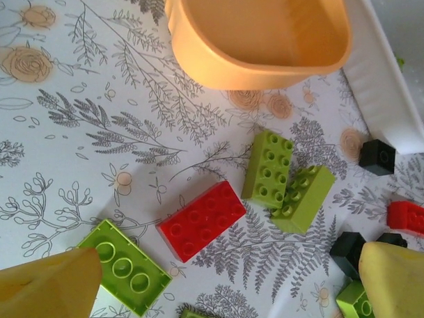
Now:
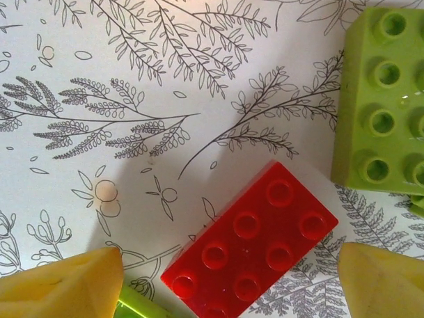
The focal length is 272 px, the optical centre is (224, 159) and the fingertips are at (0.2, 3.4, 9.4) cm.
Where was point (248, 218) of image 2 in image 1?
[212, 201]
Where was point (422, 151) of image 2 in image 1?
[278, 188]
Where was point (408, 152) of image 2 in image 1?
[274, 187]
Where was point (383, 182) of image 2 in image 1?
[265, 197]
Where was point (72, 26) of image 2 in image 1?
[130, 86]
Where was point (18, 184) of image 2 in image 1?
[63, 161]
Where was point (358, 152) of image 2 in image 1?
[257, 184]
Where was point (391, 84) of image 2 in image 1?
[271, 160]
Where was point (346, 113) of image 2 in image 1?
[252, 168]
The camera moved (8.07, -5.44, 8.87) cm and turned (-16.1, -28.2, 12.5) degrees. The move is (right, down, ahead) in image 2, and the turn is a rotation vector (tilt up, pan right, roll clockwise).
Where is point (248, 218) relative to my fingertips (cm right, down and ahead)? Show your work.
Same point in image 1: (212, 201)
Lens distortion: small
Without the rotation = (212, 201) rotated by (16.1, 28.2, -12.5) degrees = (356, 109)
Parallax in y = 109 - 218 = -109 px
Pixels from centre = 109 - 159 = -50 px
Depth = (focal length * move down - pixels from centre * move ahead) / parallax = (272 * (-5.44) - (-50) * 8.87) / (-109) = (-1479.68 - (-443.5)) / (-109) = -1036.18 / (-109) = 9.5 cm
Right of the camera = (x - centre x) * depth / focal length = (248 - 224) * 9.5 / 272 = 0.8 cm
Down from the camera = (y - centre y) * depth / focal length = (218 - 159) * 9.5 / 272 = 2.1 cm
From the fingertips = (right, down, depth) - fingertips = (0.8, 2.1, 9.5) - (0.2, 3.4, 9.4) = (0.6, -1.3, 0.1) cm
Is that point where the fingertips would close? maybe
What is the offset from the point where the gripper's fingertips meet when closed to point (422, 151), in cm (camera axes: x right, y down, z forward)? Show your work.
Same point in image 1: (278, 188)
Lens distortion: small
Without the rotation = (278, 188) rotated by (16.1, 28.2, -12.5) degrees = (448, 73)
Parallax in y = 73 - 151 = -78 px
Pixels from centre = 73 - 159 = -86 px
Depth = (focal length * move down - pixels from centre * move ahead) / parallax = (272 * (-5.44) - (-86) * 8.87) / (-78) = (-1479.68 - (-762.82)) / (-78) = -716.86 / (-78) = 9.2 cm
Right of the camera = (x - centre x) * depth / focal length = (422 - 224) * 9.2 / 272 = 6.7 cm
Down from the camera = (y - centre y) * depth / focal length = (151 - 159) * 9.2 / 272 = -0.3 cm
From the fingertips = (right, down, depth) - fingertips = (6.7, -0.3, 9.2) - (0.2, 3.4, 9.4) = (6.5, -3.7, -0.2) cm
Is that point where the fingertips would close? no
